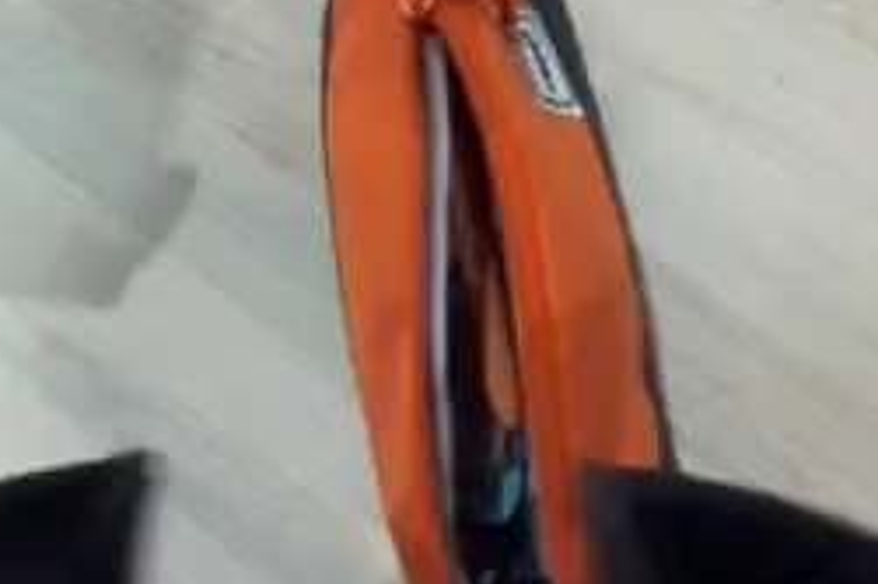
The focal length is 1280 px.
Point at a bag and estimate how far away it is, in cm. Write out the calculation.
Position in the image: (487, 271)
Edge pixels: (343, 295), (628, 238)
Apparent size = sqrt((628 - 343)**2 + (295 - 238)**2) = 291 px
Physical size ~ 8.1 cm
Distance from the camera = focal length * physical size / apparent size = 1280 * 8.1 / 291 = 35.6 cm
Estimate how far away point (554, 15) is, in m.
0.407
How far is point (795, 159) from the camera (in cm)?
40.1
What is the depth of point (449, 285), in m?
0.343
